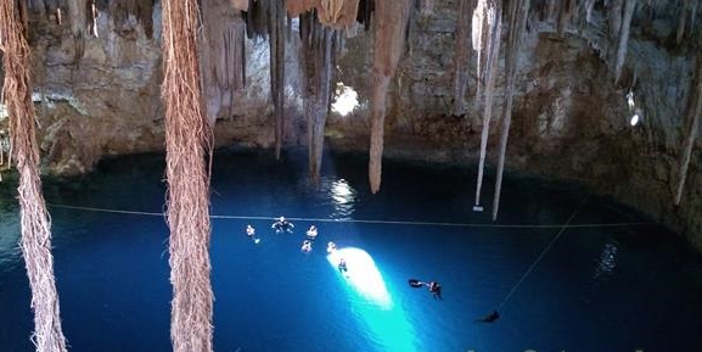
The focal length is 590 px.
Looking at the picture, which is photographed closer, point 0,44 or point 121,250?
point 0,44

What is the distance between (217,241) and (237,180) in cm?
307

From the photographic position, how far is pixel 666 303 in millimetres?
9675

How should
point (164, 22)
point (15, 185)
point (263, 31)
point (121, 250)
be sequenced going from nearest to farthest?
point (164, 22) < point (263, 31) < point (121, 250) < point (15, 185)

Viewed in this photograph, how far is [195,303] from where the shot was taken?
10.9 feet

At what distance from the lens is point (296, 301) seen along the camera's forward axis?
382 inches

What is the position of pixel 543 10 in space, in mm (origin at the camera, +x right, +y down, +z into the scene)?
(2879, -2476, 8945)

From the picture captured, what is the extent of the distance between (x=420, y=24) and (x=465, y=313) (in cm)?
764

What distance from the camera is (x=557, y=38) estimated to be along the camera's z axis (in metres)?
13.8

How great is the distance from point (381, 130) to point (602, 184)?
1038 centimetres

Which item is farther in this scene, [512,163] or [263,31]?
[512,163]

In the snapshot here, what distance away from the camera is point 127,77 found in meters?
14.4

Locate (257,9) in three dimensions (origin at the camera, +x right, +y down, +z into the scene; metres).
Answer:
(-1.04, -1.84, 6.60)

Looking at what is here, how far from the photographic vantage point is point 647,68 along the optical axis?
1126 centimetres

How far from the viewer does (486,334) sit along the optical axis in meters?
8.90

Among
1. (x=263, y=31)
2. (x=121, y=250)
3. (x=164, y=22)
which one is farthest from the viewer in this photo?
(x=121, y=250)

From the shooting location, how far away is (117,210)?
12.7 m

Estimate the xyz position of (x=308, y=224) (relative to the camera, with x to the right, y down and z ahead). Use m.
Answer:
(-0.90, 1.03, 12.57)

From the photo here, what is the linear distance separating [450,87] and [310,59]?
9057 millimetres

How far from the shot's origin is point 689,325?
8.96 meters

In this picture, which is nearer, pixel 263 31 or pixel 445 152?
pixel 263 31

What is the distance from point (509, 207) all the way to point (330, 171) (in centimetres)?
463

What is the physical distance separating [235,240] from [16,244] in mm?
4032
